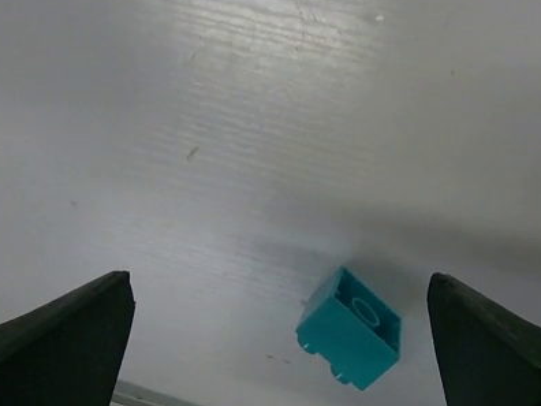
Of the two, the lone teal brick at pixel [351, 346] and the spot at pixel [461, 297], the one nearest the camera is the spot at pixel [461, 297].
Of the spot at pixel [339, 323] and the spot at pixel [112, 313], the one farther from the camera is the spot at pixel [339, 323].
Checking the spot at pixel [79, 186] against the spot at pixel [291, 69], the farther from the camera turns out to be the spot at pixel [79, 186].
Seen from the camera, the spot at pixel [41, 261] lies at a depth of 236 millimetres.
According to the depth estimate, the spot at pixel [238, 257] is 212 millimetres from the camera.
